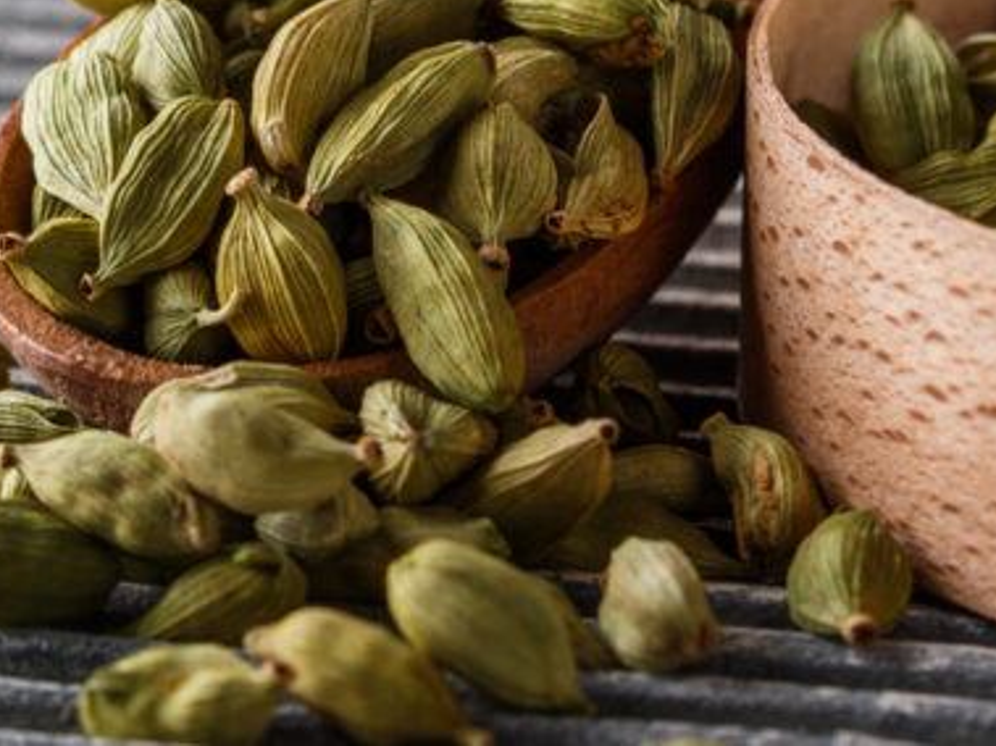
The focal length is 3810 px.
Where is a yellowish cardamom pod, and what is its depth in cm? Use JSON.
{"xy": [448, 308], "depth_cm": 24.8}
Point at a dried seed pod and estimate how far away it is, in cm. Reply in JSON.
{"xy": [1, 560], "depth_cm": 24.2}
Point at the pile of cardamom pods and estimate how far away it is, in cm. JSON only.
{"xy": [377, 109], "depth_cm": 25.8}
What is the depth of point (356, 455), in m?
0.240
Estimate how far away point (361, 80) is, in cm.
26.4
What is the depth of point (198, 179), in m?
0.256
